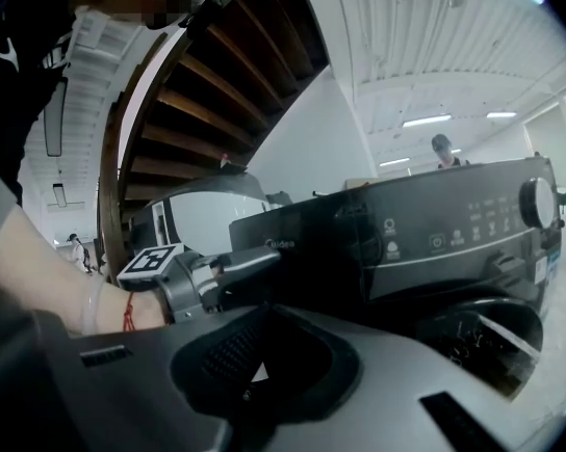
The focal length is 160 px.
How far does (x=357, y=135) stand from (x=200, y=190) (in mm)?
1631

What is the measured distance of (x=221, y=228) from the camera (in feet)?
1.605

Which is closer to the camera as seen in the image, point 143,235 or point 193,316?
point 193,316

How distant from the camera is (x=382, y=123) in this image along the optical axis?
2.787 meters

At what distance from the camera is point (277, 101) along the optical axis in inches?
54.63

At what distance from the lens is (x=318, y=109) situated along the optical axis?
1.469 meters

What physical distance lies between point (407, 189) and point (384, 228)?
49mm

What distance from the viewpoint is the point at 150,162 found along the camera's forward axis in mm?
981

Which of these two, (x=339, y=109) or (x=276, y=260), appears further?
(x=339, y=109)

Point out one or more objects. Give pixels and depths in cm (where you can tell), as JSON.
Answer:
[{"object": "detergent drawer", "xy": [297, 234], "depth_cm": 19.9}, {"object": "dark washing machine", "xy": [439, 236]}]

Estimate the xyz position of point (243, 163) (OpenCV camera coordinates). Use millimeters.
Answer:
(-469, -764, 1790)

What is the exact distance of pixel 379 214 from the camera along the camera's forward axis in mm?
157

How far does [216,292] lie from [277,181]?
1.673 metres

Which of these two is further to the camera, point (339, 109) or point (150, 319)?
point (339, 109)

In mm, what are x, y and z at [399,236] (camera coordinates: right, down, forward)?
(125, 11, 148)

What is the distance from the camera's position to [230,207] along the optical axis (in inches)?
20.16

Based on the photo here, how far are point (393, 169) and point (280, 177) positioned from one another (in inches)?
174.43

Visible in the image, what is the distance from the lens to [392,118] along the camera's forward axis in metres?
2.618
